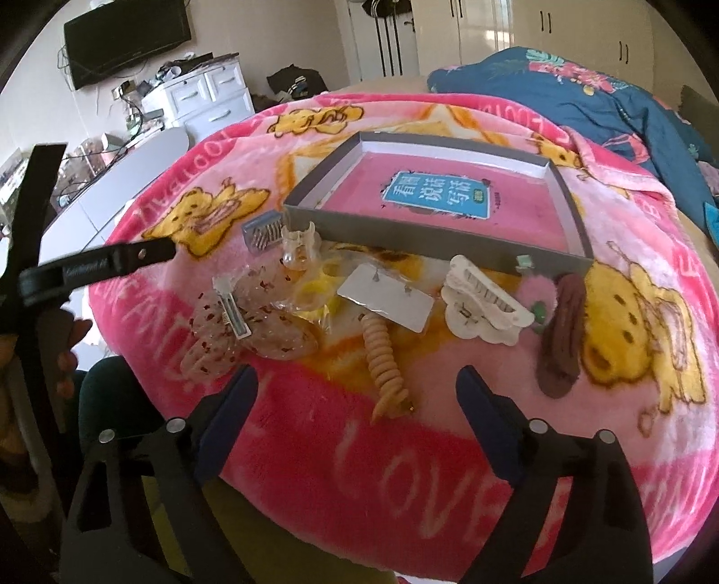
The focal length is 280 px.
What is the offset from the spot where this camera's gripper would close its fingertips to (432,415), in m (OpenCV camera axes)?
(0.045, 0.037, 0.024)

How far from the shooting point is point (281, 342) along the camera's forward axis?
180 millimetres

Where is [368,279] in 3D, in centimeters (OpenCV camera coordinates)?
(0.8, -1.2, 20.4)

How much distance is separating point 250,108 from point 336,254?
5.330 ft

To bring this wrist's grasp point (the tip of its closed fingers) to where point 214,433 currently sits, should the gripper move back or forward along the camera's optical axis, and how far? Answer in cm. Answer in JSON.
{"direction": "back", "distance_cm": 5.8}

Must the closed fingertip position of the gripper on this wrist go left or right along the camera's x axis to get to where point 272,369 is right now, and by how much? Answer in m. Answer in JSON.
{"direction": "left", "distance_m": 0.061}

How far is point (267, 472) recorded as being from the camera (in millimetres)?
141

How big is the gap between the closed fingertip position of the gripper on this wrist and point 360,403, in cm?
4.8

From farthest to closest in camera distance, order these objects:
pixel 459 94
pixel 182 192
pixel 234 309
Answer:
pixel 459 94, pixel 182 192, pixel 234 309

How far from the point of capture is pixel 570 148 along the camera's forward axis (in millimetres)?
357

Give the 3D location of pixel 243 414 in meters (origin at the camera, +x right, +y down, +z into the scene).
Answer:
(-0.044, 0.046, 0.093)

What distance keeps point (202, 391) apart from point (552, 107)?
73.1 cm

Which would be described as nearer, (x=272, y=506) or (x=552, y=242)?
(x=272, y=506)

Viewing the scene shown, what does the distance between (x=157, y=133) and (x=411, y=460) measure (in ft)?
4.992

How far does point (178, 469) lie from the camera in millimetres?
50

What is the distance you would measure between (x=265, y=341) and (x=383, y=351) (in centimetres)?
7.9

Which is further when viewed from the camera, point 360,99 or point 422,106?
point 360,99

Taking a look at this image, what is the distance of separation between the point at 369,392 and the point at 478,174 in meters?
0.325

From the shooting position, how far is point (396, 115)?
1.743ft

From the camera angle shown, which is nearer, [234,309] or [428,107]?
[234,309]

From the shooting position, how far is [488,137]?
409 millimetres

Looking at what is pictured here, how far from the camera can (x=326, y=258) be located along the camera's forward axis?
23.7cm

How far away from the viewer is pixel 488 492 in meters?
0.115

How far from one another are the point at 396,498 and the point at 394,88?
126.5 centimetres

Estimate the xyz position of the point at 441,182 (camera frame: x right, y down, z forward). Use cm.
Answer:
(10.6, -14.2, 31.6)

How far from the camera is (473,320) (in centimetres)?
17.4

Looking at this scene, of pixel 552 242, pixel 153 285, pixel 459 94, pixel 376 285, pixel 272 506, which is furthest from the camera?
pixel 459 94
